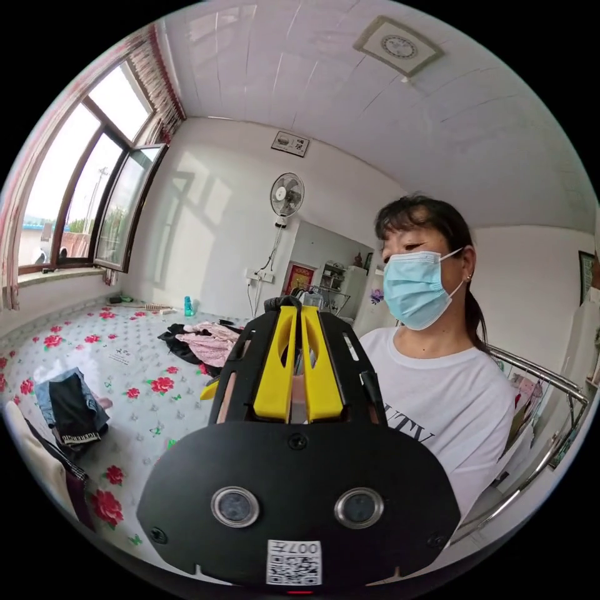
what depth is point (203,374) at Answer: Roughly 119.6 cm from the viewpoint.
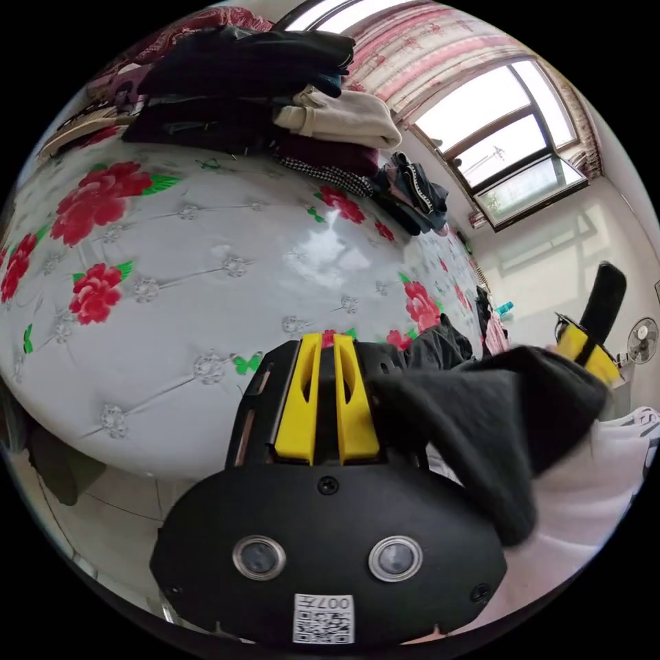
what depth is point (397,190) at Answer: Roughly 58.8 cm from the viewpoint.
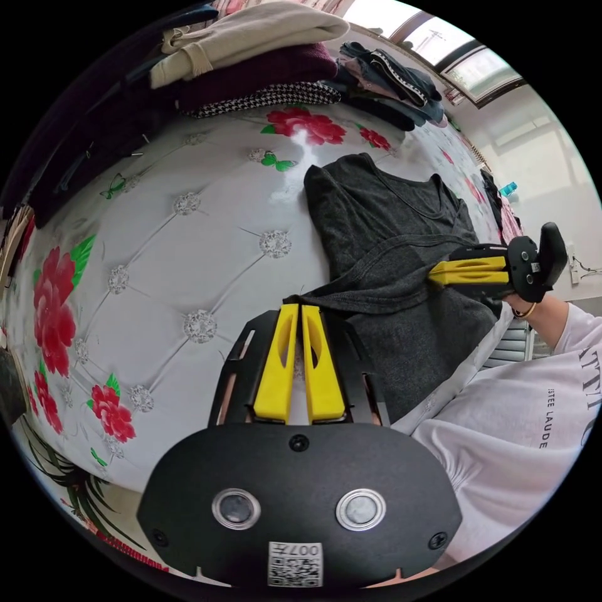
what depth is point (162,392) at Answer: Roughly 16.6 cm from the viewpoint.
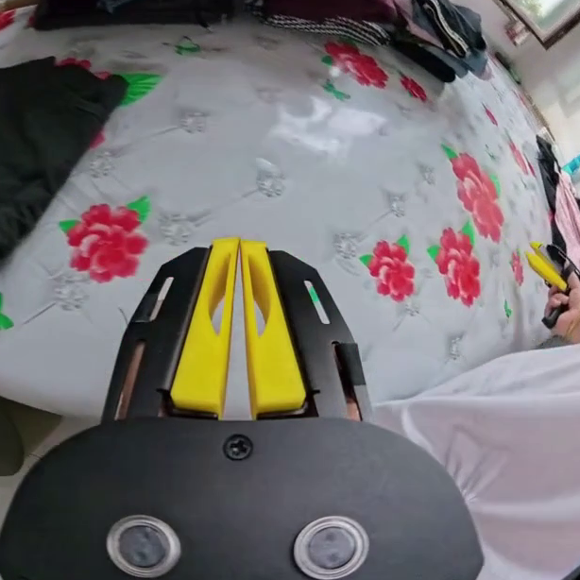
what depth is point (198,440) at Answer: Roughly 5.1 cm from the viewpoint.
